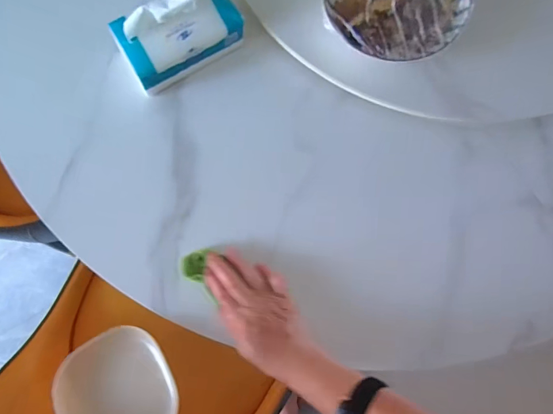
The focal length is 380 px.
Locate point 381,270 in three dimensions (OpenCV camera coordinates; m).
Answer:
(0.136, 0.085, 0.509)

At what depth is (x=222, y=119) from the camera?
0.52 meters

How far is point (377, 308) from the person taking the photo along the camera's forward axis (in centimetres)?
50.0

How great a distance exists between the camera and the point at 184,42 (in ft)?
1.58

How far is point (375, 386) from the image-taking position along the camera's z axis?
14.79 inches

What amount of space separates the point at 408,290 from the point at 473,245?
4.01 inches

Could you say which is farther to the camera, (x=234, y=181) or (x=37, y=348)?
(x=37, y=348)

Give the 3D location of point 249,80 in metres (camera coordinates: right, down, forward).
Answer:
(-0.040, -0.175, 0.534)

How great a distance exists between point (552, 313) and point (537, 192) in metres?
0.16

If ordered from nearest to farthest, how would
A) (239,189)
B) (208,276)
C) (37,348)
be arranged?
1. (208,276)
2. (239,189)
3. (37,348)

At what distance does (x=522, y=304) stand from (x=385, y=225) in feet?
0.64

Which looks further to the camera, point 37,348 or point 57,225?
point 37,348

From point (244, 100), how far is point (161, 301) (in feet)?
0.97

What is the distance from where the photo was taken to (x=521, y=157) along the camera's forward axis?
548 mm

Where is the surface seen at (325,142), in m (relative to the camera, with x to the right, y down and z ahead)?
(0.064, -0.087, 0.529)

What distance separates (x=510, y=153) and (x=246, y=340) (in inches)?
16.96

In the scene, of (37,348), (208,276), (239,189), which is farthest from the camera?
(37,348)

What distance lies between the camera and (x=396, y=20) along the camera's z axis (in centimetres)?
49.8

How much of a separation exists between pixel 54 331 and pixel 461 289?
2.336 ft

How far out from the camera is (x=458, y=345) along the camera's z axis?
49.2cm

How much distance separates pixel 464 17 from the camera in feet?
1.68

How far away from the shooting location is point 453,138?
21.01 inches

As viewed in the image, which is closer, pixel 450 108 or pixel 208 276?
pixel 208 276
